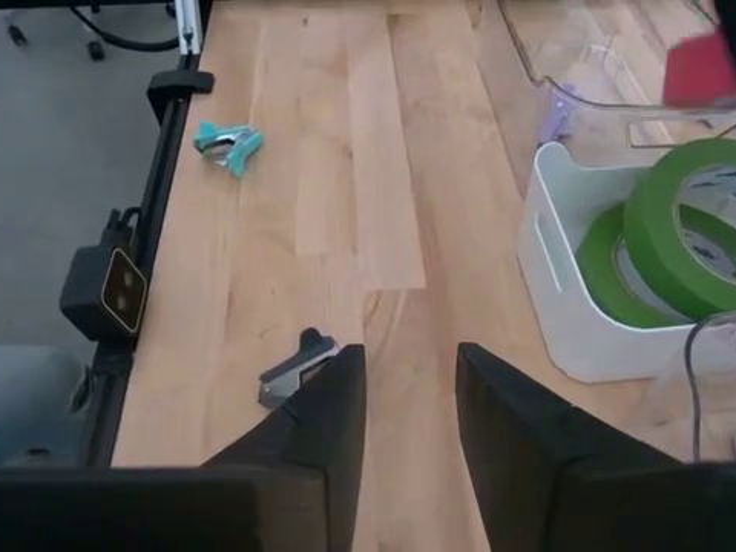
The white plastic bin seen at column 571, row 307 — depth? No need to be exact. 11 in.
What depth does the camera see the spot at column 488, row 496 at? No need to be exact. 3 in.
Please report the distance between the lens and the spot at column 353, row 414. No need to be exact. 3 in.
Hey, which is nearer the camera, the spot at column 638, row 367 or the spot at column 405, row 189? The spot at column 638, row 367.
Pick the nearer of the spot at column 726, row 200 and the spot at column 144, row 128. The spot at column 726, row 200.
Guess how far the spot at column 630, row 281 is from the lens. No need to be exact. 12 in.
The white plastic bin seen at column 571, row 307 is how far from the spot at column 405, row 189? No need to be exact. 7 in.
